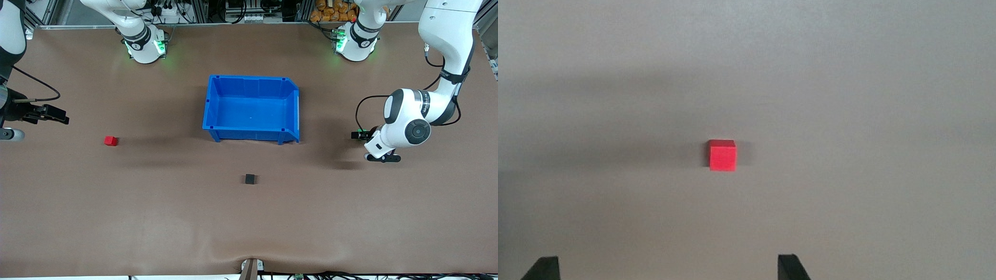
**In the direction the gripper is pointing, how far off is the red cube seen at (722, 155)? Answer in a sentence.**
The approach depth from the fingertips to the red cube seen at (722, 155) is about 0.341 metres.

**What's the left-right separation from the fingertips to the red cube seen at (722, 155)? Answer in a sentence.**
The lateral shift required before the jaws line up with the red cube seen at (722, 155) is 0.054 metres to the right.

